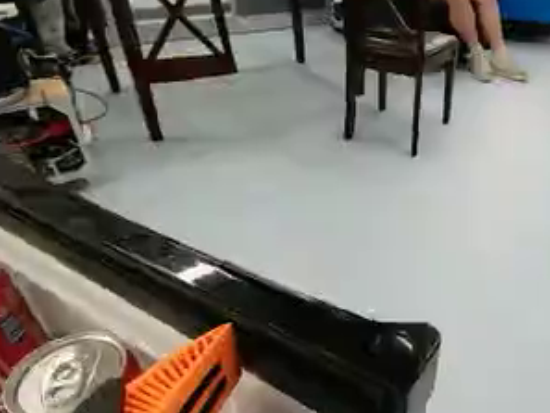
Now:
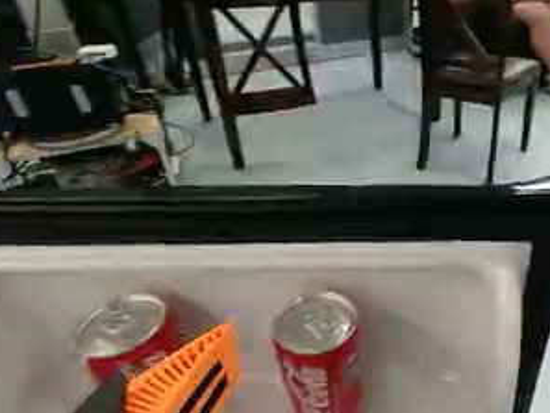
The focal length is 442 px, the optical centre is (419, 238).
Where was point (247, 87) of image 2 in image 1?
[162, 53]
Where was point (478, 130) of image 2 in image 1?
[402, 104]
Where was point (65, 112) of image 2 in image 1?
out of view
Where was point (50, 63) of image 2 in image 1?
out of view
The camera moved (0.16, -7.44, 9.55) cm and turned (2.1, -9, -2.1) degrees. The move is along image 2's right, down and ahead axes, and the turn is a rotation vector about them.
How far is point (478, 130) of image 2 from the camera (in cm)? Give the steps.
Same point in image 1: (402, 104)
Lens distortion: small
Without the rotation = (402, 104) rotated by (-2.1, 9, 2.1) degrees = (476, 121)
Disparity in y = 121 - 130 = -9 px, too small to triangulate
Depth by eye: about 241.7 cm
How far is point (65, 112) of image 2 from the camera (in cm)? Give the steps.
Same point in image 1: out of view, so can't triangulate
Depth by eye: about 132.0 cm
